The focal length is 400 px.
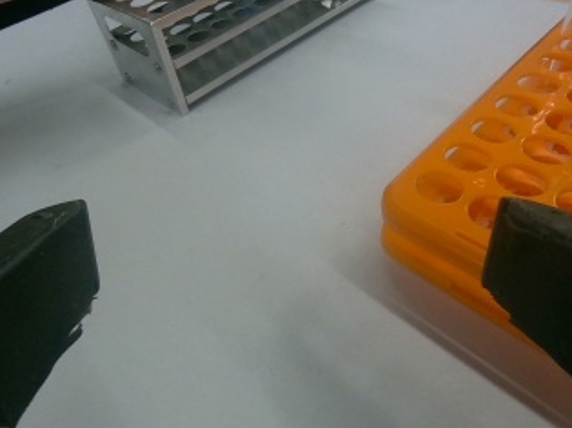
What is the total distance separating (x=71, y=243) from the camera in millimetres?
74

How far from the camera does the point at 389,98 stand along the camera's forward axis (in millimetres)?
289

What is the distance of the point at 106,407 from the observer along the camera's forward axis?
163 mm

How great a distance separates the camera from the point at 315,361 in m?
0.17

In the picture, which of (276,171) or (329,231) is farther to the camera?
(276,171)

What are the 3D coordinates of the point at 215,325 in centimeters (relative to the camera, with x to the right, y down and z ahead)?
(-3.4, 5.3, 18.5)

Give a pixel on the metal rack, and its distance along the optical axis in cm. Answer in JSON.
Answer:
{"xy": [186, 44], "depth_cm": 28.7}

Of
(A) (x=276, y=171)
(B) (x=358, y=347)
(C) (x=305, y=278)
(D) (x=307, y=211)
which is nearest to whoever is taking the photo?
(B) (x=358, y=347)

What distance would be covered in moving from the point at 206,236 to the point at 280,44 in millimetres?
205

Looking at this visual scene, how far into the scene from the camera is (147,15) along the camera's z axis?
0.26 metres

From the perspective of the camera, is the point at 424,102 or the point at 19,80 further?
the point at 19,80

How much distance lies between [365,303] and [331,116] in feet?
0.48

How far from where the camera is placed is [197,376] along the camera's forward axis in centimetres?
16.9

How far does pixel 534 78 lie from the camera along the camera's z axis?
0.676 ft

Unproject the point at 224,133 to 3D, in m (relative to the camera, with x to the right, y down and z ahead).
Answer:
(-0.045, -0.058, 0.283)

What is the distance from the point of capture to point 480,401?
15.5cm

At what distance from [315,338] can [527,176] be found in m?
0.11

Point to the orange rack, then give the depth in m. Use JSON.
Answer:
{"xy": [549, 153], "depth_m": 0.171}

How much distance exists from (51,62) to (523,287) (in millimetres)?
463
